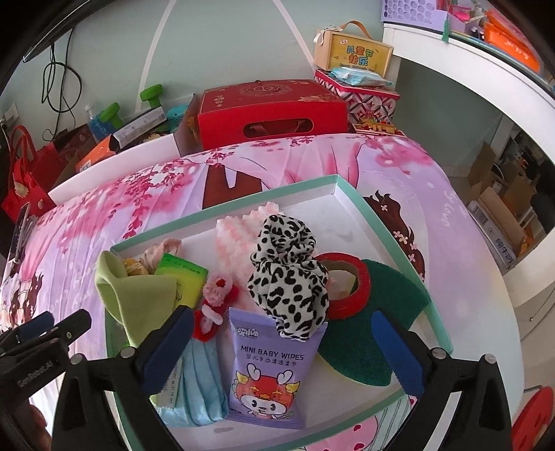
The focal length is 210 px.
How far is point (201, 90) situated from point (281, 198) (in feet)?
1.79

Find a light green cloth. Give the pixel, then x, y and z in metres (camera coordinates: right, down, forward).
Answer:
[138,295], at (-0.100, 0.035, 0.122)

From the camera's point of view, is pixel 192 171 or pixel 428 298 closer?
pixel 428 298

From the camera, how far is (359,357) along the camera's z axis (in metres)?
0.13

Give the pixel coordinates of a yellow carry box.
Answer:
(353, 52)

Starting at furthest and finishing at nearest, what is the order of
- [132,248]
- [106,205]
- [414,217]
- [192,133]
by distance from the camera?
[192,133] > [106,205] > [414,217] > [132,248]

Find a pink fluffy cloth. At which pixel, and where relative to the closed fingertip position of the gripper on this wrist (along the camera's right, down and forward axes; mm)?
(235, 243), offset (-44, -38, 69)

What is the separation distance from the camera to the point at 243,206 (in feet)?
0.76

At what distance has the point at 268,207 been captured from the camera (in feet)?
0.79

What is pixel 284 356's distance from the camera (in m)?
0.12

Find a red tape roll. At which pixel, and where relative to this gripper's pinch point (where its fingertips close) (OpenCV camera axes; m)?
(347,288), offset (0.052, -0.001, 0.036)

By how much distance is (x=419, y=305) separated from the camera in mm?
149

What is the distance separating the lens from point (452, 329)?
0.16 m

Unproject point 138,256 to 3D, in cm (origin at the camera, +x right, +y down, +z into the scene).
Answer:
(-17.3, 1.4, 21.8)

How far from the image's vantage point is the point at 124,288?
0.363 ft

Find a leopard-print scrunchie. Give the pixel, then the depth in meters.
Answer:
(288, 278), 0.107 meters

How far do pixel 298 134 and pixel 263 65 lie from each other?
317 mm

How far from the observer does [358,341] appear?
139 millimetres

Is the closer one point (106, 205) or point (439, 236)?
point (439, 236)

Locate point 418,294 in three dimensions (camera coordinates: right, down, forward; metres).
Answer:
(0.119, 0.043, 0.154)

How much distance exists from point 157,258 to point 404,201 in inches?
12.17

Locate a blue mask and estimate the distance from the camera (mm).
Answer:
(201,389), 129 mm

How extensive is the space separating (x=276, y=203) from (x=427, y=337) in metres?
0.22
